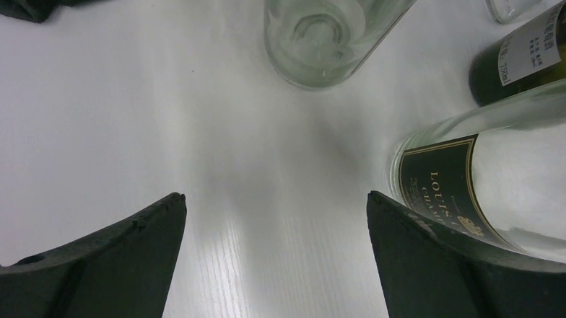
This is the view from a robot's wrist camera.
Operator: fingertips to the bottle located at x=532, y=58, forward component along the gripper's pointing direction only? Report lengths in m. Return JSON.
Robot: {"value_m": 0.095}
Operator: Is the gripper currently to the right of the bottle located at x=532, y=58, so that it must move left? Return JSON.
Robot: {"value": false}
